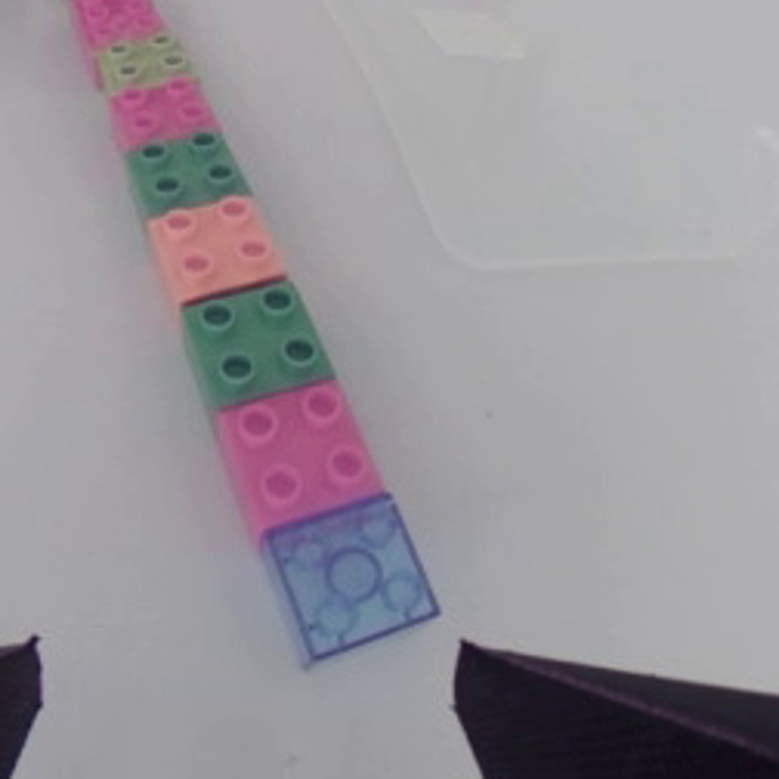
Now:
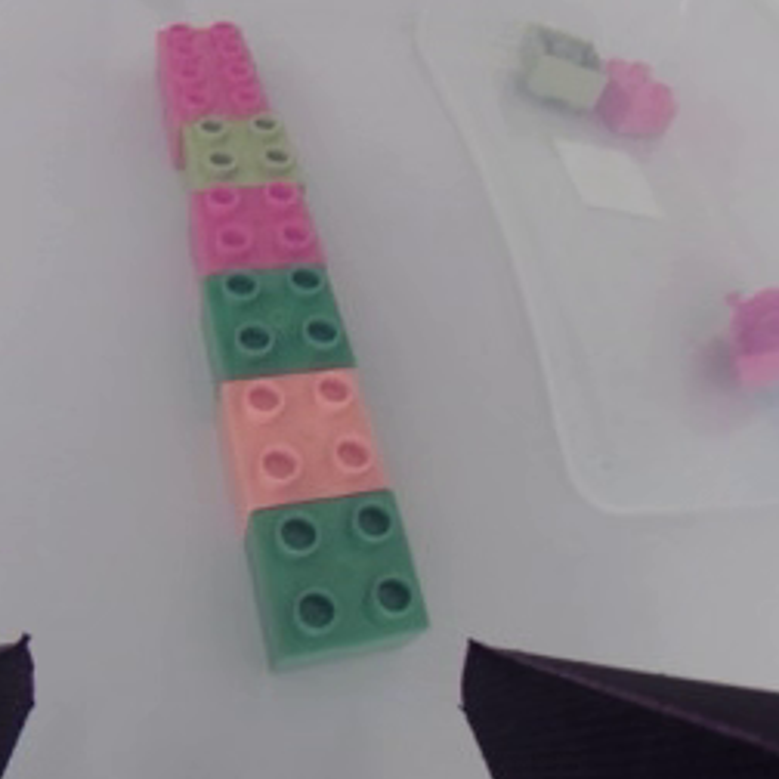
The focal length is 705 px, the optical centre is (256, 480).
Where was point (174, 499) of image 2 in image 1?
[114, 311]
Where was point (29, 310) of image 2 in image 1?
out of view
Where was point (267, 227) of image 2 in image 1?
[161, 105]
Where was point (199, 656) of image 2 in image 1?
[147, 420]
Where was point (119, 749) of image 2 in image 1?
[90, 502]
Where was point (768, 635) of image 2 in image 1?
[665, 366]
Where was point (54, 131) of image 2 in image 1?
out of view
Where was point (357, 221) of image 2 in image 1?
[241, 96]
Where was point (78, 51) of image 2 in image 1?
out of view
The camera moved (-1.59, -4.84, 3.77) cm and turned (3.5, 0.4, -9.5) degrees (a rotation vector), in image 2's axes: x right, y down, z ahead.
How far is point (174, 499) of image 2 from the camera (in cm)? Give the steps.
Same point in image 1: (114, 311)
Lens distortion: small
With the camera's turn undone = (114, 311) rotated by (-3.5, -0.4, 9.5) degrees = (137, 334)
Disparity in y = 334 - 499 = -165 px
Pixels from centre = 334 - 480 = -146 px
Depth = (focal length * move down - pixels from centre * move ahead) / disparity = (705 * (-4.84) - (-146) * 3.77) / (-165) = (-3412.2 - (-550.42)) / (-165) = -2861.78 / (-165) = 17.3 cm
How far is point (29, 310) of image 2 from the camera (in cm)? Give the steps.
Same point in image 1: out of view, so can't triangulate
Depth by eye ~ 18.5 cm
